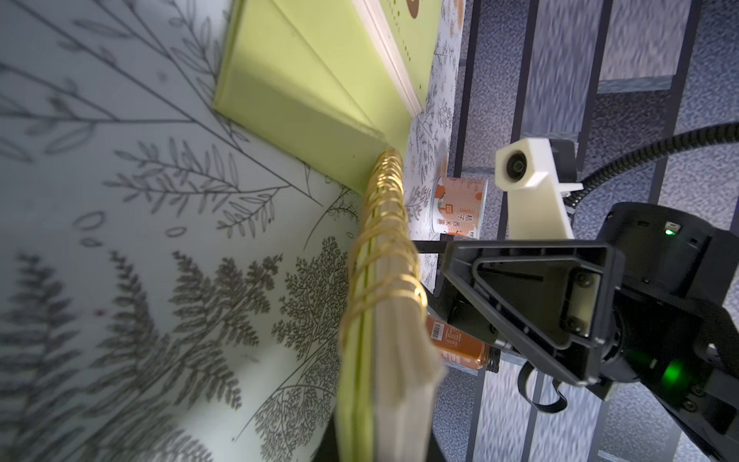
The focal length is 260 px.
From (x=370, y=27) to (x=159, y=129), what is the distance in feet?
0.366

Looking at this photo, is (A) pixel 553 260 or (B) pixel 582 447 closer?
(A) pixel 553 260

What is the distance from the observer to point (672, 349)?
0.178 m

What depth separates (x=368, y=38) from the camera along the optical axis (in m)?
0.134

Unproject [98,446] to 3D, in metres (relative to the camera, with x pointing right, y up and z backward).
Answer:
(-0.065, -0.048, -0.061)

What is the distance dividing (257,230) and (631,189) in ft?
1.654

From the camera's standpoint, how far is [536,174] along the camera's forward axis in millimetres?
172

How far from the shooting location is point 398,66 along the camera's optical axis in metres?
0.161

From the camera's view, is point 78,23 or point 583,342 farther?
point 583,342

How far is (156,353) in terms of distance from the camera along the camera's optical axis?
0.070 meters

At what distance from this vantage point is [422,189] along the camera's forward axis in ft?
0.979

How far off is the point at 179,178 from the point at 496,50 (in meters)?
0.517

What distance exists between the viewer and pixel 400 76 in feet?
0.550

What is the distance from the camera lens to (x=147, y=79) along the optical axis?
60 millimetres

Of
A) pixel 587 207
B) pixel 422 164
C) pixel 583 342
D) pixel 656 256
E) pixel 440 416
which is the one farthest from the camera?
pixel 440 416

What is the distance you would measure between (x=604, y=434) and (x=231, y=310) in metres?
0.610

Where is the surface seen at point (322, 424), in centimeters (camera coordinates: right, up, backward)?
(-3.1, -11.1, -15.7)

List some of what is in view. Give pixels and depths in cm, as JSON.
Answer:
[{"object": "orange-labelled tin", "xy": [460, 205], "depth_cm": 32.7}]
